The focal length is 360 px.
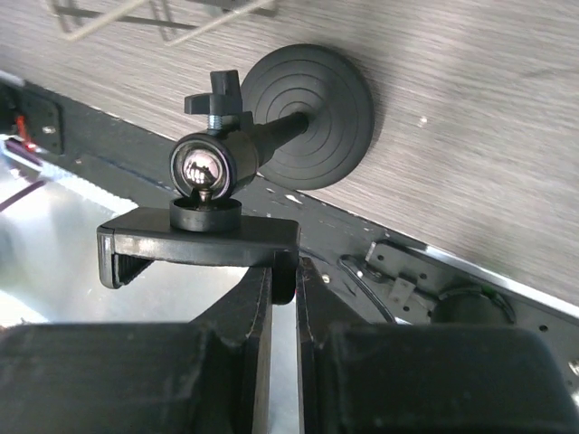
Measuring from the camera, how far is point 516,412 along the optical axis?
0.094ft

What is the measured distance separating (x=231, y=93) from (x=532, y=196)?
9.49 inches

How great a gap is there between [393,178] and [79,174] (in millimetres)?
408

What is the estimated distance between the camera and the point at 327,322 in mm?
74

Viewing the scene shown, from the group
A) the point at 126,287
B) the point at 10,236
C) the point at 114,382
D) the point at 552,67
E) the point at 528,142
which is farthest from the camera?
the point at 10,236

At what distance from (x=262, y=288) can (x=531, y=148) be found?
0.244 m

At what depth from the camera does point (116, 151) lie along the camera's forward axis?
0.425m

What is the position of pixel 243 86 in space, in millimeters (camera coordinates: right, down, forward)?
(-38, -105, 284)

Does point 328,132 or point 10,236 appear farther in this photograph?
point 10,236

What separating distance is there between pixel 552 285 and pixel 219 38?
34.9 centimetres

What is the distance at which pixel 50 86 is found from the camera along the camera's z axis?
43.2 cm

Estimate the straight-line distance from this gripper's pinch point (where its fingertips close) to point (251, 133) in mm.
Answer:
55

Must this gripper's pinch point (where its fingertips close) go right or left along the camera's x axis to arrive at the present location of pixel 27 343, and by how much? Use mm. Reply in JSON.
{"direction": "left", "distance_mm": 21}

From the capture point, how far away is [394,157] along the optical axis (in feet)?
0.960

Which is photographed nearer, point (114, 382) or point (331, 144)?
point (114, 382)

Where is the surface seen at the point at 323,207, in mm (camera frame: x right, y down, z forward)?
(31, -9, 338)

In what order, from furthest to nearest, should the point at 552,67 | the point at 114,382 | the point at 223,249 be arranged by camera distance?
the point at 552,67 > the point at 223,249 > the point at 114,382

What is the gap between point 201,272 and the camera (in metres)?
0.446

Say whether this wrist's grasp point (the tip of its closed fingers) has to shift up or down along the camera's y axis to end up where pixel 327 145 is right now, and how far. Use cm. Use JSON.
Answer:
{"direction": "up", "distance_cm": 7.4}

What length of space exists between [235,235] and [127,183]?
36.4 centimetres

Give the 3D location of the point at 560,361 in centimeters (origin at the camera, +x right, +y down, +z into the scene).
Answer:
(22.3, 12.0, 29.1)

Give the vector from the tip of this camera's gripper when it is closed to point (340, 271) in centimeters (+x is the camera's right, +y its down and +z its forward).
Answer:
(5.2, 3.7, 20.4)

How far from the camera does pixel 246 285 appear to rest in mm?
101

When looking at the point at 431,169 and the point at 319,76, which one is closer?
the point at 319,76

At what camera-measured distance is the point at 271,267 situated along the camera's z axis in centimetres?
12.2

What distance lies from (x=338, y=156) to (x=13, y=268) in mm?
691

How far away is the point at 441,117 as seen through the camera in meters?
0.266
